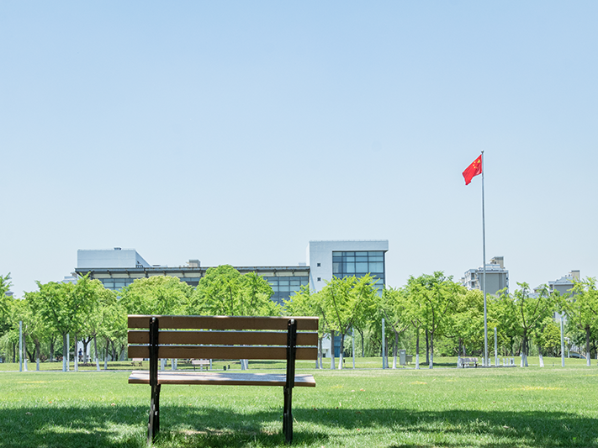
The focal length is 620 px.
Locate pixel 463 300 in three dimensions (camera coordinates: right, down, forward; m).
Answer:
(17.14, 8.01, 64.26)

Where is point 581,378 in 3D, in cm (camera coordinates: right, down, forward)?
(929, 509, 2016)

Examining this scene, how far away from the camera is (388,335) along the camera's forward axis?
58.3 meters

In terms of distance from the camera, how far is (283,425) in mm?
6225

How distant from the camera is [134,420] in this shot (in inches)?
299

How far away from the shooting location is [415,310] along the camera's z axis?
47874 mm

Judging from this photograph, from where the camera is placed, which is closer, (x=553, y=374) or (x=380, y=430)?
(x=380, y=430)

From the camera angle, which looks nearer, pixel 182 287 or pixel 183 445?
pixel 183 445

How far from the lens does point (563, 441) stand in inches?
240

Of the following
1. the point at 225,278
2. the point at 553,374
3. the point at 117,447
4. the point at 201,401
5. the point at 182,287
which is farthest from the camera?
the point at 182,287

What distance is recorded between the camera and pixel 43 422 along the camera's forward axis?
24.2 ft

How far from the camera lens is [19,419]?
762 cm

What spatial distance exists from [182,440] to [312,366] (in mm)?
48909

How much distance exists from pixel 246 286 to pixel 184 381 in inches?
1737

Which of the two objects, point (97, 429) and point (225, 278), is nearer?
point (97, 429)

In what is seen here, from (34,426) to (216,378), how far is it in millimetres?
2448

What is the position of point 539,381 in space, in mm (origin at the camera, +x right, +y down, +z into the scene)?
(7476, 4892, 19081)

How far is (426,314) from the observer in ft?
156

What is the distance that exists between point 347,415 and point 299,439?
236cm

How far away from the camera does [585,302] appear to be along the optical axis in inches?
1951

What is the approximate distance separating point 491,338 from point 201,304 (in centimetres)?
2793

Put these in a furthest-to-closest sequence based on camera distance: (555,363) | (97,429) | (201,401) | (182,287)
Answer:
1. (182,287)
2. (555,363)
3. (201,401)
4. (97,429)

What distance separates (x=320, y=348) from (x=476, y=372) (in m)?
29.9
